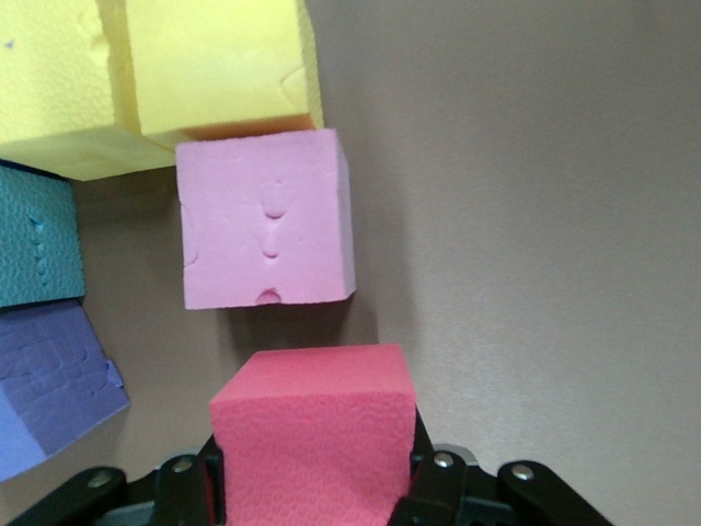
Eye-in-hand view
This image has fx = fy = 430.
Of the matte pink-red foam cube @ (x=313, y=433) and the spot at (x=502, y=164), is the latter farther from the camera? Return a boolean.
True
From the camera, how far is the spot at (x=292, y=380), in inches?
5.1 inches from the camera.
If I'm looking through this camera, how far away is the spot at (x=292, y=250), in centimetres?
15.0 centimetres from the camera.
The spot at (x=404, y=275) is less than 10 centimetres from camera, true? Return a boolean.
False
